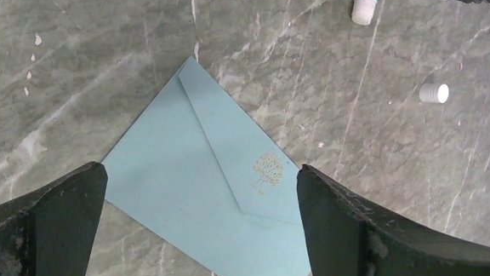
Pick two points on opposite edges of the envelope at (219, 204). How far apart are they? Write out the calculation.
Physical span ≈ 11.1 cm
Edges: (181, 251), (272, 141)
Apparent span = sqrt((272 - 181)^2 + (251 - 141)^2) = 143 px
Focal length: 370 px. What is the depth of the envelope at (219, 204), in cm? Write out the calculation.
Depth = focal length * physical span / apparent span = 370 * 11.1 / 143 = 28.7 cm
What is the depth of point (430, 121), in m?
0.407
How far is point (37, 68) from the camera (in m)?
0.213
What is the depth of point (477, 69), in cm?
44.0
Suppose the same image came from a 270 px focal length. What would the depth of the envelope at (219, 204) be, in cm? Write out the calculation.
Depth = focal length * physical span / apparent span = 270 * 11.1 / 143 = 21.0 cm
